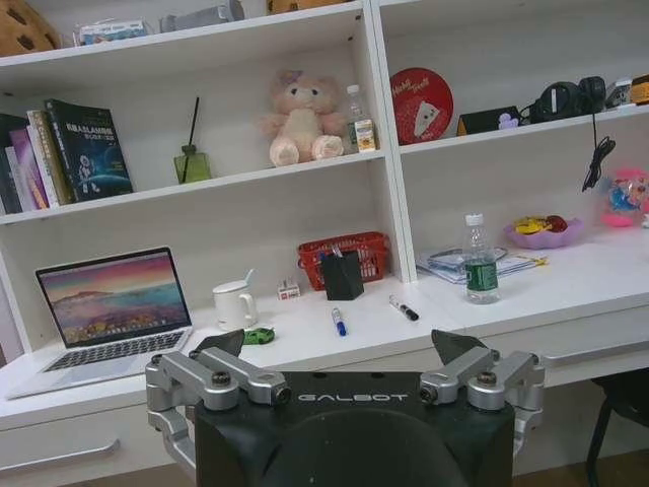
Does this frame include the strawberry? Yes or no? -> no
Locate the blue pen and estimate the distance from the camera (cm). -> [339, 322], 79.5 centimeters
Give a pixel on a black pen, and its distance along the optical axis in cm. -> [405, 307], 82.0 centimeters
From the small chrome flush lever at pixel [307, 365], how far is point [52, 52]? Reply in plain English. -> I can't find the small chrome flush lever in this picture.
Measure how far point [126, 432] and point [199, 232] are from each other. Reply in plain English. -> That's roughly 64.2 centimeters.
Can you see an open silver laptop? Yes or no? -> yes
